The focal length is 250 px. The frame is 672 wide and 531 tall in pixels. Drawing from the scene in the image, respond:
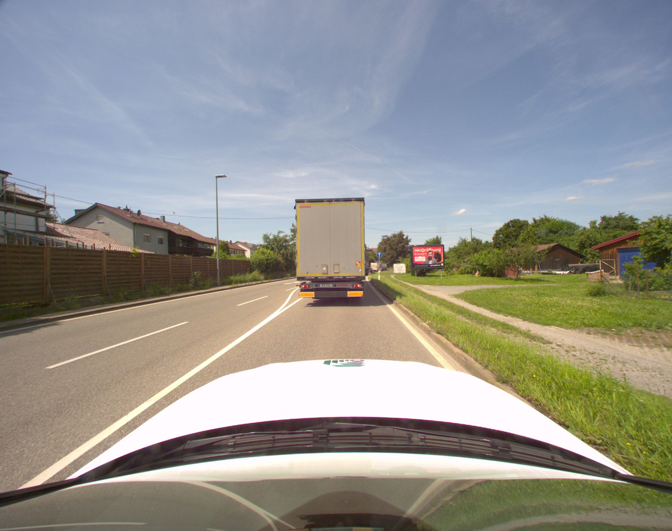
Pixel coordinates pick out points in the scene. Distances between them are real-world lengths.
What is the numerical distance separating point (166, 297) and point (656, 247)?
32.5 metres

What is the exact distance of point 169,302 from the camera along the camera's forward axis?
35.9 ft

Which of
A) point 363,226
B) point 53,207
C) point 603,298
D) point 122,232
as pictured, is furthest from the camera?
point 122,232

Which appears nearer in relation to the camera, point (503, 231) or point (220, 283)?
point (220, 283)

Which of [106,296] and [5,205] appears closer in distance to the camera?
[106,296]

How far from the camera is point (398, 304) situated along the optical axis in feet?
29.1

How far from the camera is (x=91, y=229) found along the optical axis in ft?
108

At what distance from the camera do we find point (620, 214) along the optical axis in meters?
51.8

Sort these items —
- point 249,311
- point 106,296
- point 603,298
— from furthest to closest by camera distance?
1. point 603,298
2. point 106,296
3. point 249,311

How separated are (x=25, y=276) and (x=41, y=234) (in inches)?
771

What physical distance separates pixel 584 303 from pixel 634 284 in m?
7.85

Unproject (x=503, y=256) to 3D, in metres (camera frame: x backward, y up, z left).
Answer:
(-25.30, 0.76, -16.34)

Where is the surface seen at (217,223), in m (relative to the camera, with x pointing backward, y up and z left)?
(-18.42, 2.94, 9.04)

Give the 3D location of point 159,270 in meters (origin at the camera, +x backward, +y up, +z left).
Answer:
(-13.25, -0.34, 9.56)

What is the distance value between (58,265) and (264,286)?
38.8 feet

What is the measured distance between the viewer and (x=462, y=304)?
11.9 meters

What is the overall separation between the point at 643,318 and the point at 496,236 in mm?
66636

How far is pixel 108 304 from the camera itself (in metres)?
9.93

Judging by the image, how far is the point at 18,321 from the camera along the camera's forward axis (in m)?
6.90

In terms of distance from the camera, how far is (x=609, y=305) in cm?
965

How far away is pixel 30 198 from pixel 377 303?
98.7 ft

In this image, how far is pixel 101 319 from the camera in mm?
7505

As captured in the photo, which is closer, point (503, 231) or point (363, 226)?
point (363, 226)
